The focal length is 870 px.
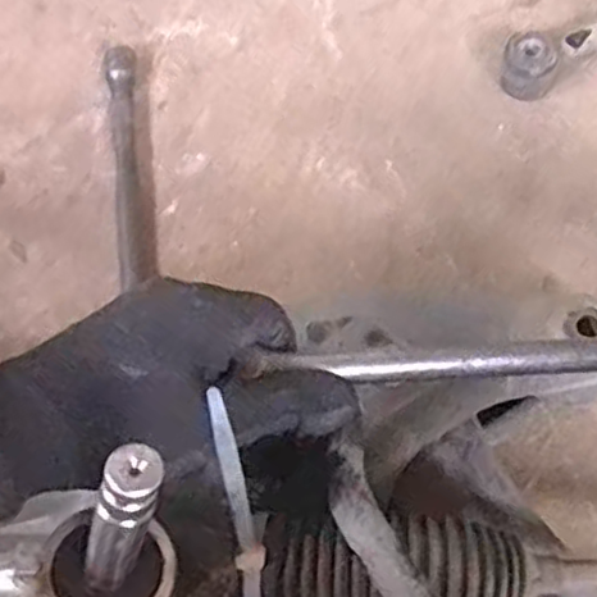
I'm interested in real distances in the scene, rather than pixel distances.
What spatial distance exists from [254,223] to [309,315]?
139 millimetres

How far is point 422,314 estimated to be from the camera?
50.4 cm

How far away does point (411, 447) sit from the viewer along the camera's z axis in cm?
45.4

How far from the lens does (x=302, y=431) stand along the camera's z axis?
0.37 m

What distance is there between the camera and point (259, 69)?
0.66 meters

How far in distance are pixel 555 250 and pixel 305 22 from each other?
10.43 inches

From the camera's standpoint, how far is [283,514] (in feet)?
1.35

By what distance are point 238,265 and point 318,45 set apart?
189 millimetres

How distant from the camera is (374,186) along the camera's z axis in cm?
61.4

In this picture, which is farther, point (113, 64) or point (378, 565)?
point (113, 64)

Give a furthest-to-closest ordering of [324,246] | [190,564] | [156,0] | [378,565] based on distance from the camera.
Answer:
[156,0], [324,246], [190,564], [378,565]

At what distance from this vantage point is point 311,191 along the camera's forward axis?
2.021 ft

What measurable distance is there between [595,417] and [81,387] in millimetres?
338

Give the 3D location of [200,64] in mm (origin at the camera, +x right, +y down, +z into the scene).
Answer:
(-70, -172, 666)

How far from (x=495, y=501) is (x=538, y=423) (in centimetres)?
8.5

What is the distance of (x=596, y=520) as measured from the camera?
1.643 feet

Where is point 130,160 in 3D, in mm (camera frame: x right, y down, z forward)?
(-116, -96, 636)

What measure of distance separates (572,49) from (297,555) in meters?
0.41

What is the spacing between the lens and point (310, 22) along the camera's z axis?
67.6 centimetres

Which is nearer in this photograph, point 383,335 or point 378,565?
point 378,565

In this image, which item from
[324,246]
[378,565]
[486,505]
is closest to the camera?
[378,565]

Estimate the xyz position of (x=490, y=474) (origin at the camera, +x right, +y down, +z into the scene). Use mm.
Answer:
(107, 99, 472)

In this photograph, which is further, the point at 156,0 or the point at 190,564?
the point at 156,0
